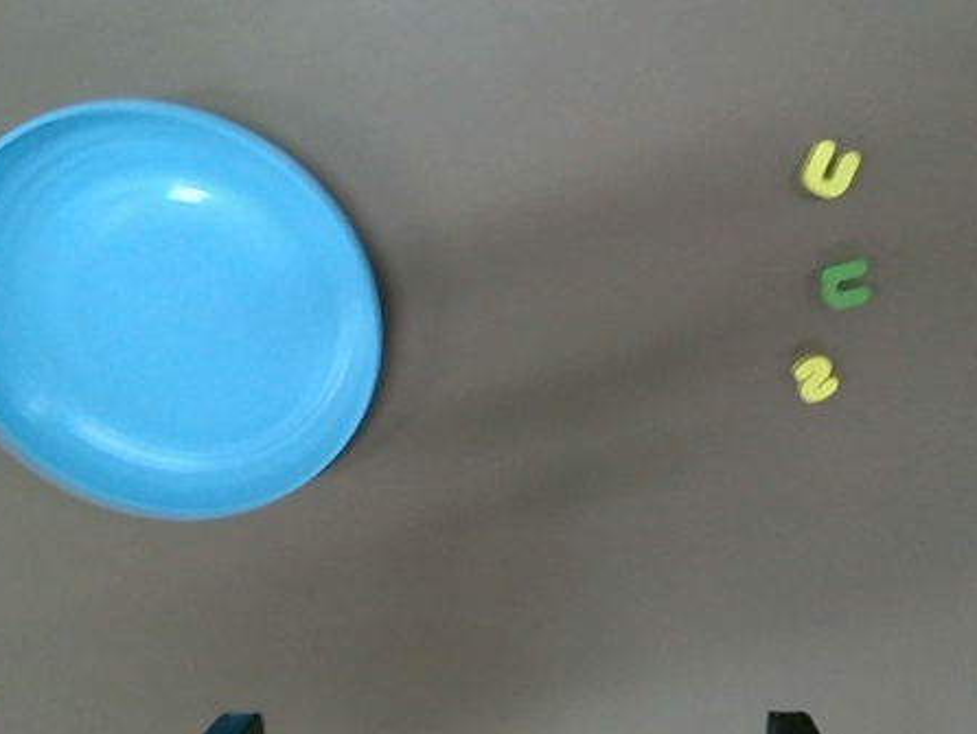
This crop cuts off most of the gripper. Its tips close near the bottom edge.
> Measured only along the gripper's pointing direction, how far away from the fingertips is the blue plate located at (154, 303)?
9.9 in
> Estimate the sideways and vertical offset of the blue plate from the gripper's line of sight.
7.5 in to the left; 3.6 in up
